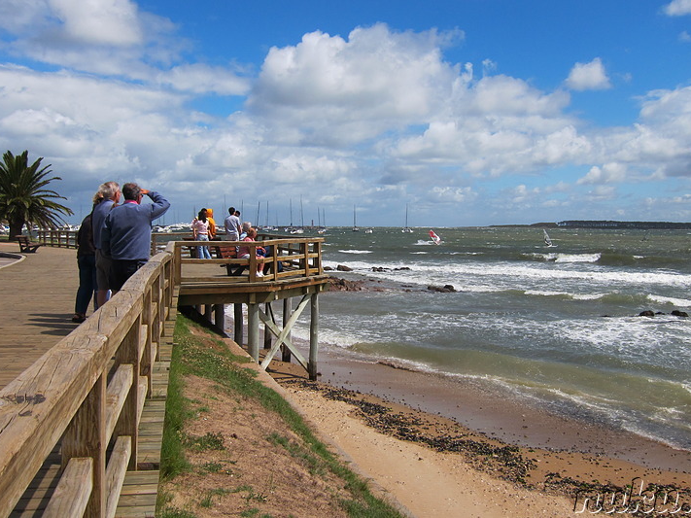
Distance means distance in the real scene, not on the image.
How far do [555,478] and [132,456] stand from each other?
7.50 m

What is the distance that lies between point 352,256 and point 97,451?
64764 millimetres

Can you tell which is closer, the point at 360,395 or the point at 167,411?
the point at 167,411

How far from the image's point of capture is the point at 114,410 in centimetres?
277

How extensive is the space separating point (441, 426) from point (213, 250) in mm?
10786

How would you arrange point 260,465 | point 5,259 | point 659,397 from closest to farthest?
1. point 260,465
2. point 659,397
3. point 5,259

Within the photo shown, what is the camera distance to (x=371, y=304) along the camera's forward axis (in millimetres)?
27072

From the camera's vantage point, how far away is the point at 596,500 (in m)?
8.60

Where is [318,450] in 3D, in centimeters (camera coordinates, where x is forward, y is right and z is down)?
(719, -33, 230)

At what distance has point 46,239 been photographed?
3359 centimetres

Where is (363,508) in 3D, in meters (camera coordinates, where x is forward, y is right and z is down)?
(5.74, 0.18, 2.40)

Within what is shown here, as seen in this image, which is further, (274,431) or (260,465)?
(274,431)

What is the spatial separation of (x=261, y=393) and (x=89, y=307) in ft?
10.6

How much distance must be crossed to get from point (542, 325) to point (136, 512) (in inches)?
817

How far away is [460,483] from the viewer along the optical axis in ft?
28.9

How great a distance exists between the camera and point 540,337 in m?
19.7

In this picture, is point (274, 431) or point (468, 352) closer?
point (274, 431)

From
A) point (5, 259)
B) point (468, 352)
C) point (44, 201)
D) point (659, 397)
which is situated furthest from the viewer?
point (44, 201)

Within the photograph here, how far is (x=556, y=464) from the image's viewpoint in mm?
9813

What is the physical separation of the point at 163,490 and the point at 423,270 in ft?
145

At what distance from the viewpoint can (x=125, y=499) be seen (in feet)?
11.2

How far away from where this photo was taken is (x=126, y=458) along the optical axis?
3.26 metres

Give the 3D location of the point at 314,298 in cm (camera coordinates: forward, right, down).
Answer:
(1506, -78, 100)
